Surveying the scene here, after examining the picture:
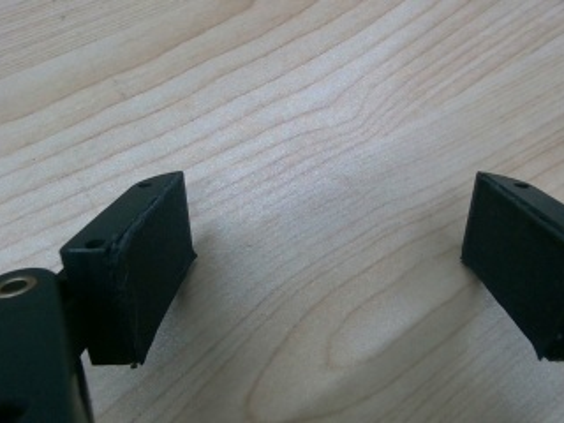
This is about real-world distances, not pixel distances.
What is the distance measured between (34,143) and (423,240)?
12.4 centimetres

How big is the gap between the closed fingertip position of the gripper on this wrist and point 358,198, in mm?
13

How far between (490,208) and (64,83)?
0.139 metres

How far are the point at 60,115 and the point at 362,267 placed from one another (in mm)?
108

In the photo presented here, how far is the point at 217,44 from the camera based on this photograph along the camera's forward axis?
14.1cm

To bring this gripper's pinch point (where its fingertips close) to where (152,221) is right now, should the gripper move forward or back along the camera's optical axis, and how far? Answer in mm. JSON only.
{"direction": "back", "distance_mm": 28}

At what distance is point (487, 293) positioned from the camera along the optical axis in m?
0.101

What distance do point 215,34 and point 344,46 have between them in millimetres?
48

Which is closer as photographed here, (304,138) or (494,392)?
(494,392)

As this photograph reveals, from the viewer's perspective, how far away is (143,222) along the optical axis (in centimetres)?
7.5

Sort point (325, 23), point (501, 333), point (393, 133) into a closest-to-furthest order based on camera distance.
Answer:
1. point (501, 333)
2. point (393, 133)
3. point (325, 23)

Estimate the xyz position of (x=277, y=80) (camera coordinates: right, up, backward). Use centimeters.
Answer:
(-0.1, 4.6, -13.3)

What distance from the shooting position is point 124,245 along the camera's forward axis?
0.069 meters

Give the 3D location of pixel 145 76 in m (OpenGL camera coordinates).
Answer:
(-0.047, 0.047, -0.135)

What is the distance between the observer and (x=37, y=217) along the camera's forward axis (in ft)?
0.378

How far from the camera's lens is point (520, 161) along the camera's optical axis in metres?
0.117

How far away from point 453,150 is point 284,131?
0.055 meters

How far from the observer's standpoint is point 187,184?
4.69 inches

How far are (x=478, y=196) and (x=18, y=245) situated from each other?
0.405 feet

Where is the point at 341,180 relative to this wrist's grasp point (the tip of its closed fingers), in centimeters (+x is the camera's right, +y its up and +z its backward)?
(0.6, 0.5, -1.0)

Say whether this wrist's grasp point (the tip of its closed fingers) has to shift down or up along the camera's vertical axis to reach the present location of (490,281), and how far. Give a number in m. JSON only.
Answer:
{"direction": "down", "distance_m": 0.021}

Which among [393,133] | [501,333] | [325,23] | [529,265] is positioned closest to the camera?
[529,265]

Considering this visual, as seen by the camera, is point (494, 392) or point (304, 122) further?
point (304, 122)

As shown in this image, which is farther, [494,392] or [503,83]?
[503,83]

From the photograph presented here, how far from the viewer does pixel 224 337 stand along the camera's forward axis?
100 mm

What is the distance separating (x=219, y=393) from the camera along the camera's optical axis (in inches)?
3.71

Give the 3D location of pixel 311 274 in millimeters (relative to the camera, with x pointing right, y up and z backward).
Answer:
(8, -17, -106)
